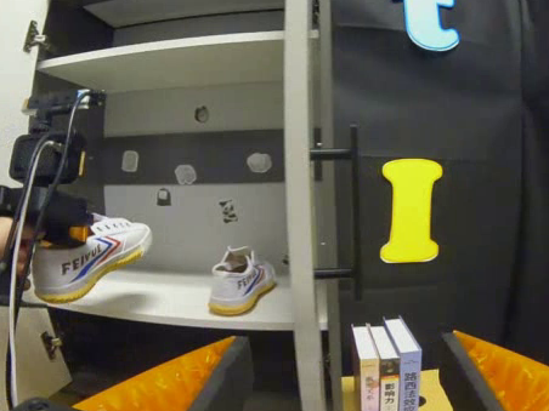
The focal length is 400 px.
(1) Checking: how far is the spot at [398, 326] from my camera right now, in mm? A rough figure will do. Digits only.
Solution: 715
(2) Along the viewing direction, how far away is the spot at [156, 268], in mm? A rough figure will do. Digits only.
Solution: 831
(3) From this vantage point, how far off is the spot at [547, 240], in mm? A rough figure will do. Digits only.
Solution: 892
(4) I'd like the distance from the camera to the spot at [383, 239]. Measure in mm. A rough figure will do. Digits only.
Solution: 1032
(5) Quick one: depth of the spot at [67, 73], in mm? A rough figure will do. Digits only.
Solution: 621
